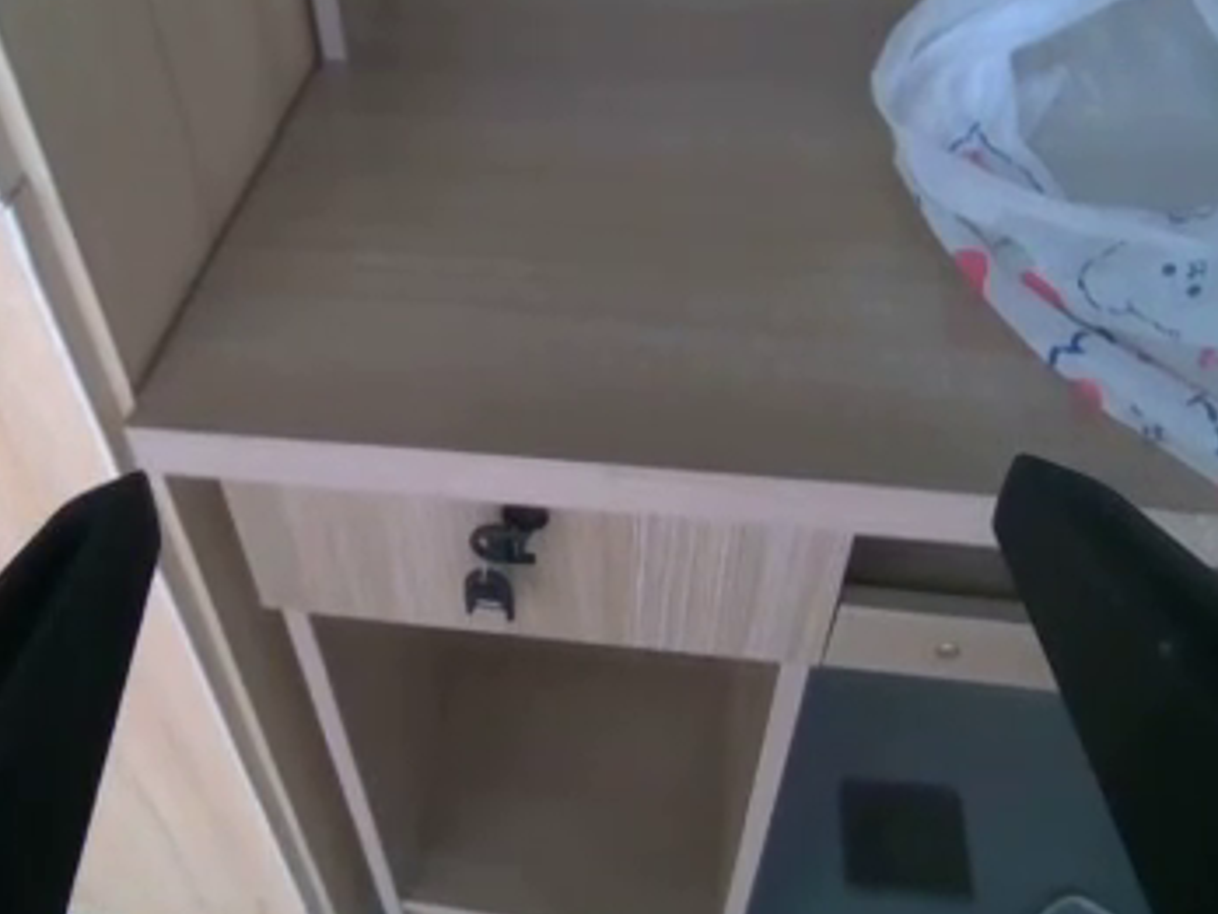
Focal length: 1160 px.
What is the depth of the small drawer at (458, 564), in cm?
55.5
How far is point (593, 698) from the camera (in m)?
1.05
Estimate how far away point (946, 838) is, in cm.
107.5
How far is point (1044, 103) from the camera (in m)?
0.58
